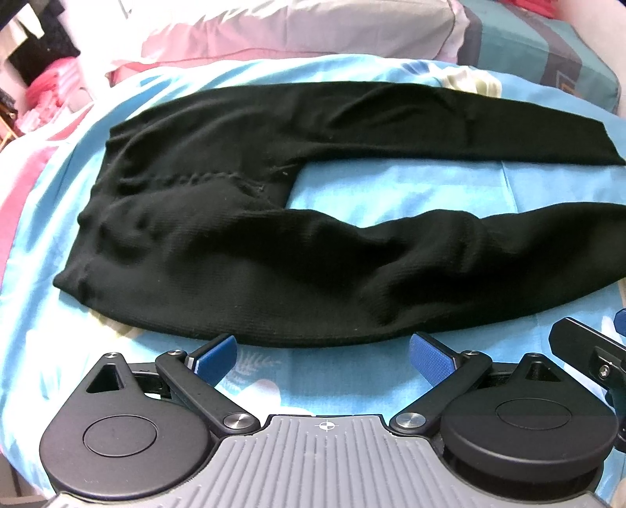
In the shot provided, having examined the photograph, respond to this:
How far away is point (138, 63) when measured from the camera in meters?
0.608

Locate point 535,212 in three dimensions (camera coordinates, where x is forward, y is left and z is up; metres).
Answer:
(0.218, -0.199, 0.049)

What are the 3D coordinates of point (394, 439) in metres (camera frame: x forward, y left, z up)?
(0.057, -0.016, -0.040)

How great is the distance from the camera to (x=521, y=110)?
11.81 inches

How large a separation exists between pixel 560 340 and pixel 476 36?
86.7 cm

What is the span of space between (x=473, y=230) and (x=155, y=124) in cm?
37.7

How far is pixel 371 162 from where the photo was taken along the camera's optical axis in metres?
0.306

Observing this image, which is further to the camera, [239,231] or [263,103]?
[263,103]

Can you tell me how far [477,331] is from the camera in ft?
0.744

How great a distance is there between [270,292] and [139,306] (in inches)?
5.12

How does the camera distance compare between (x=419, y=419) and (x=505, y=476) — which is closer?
(x=505, y=476)

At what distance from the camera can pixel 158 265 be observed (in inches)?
9.72

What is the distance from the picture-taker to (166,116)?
315 millimetres

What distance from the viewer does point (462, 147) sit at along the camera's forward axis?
29.7 centimetres

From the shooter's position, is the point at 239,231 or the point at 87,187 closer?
the point at 239,231

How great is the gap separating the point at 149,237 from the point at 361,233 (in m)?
0.210

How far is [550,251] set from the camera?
215 mm
